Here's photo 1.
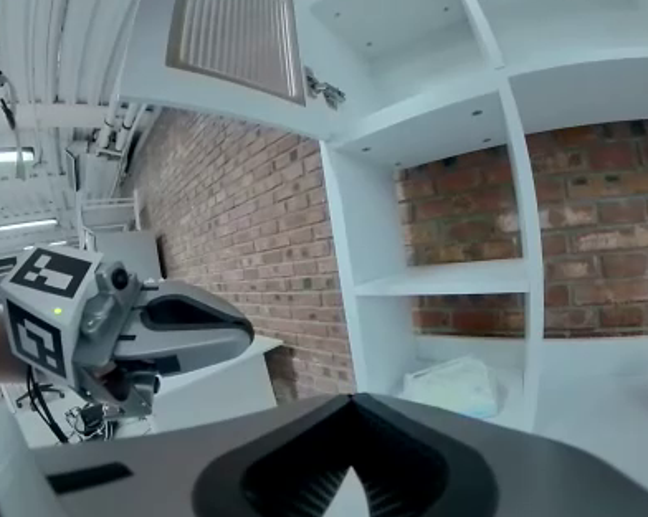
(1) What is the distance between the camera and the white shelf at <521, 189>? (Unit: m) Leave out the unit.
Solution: 0.229
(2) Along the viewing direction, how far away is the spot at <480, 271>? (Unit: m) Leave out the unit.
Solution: 0.350
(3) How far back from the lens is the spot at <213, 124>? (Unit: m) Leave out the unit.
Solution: 1.258
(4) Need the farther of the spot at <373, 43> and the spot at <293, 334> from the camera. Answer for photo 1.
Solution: spot at <293, 334>
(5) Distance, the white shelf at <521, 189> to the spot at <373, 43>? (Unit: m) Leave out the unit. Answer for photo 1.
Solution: 0.553
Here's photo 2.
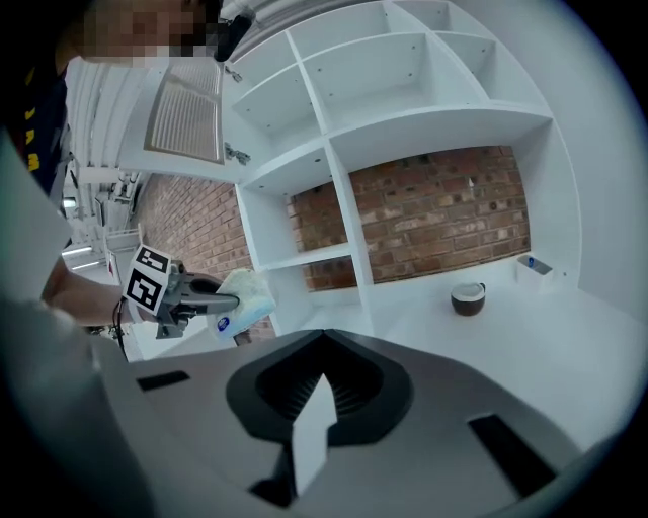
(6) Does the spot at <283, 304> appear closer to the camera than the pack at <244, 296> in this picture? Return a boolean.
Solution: false
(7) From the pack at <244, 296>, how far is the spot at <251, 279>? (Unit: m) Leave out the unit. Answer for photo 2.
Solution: 0.035
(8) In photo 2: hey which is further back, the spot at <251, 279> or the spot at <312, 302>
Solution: spot at <312, 302>
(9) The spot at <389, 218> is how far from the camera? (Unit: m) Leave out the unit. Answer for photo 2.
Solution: 0.566
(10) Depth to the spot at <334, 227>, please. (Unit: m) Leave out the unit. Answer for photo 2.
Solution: 0.644
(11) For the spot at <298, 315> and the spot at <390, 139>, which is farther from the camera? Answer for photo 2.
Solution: spot at <298, 315>
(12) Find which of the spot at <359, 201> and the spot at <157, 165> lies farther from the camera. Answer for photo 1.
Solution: spot at <157, 165>
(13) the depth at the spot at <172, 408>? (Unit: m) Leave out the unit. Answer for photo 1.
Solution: 0.679
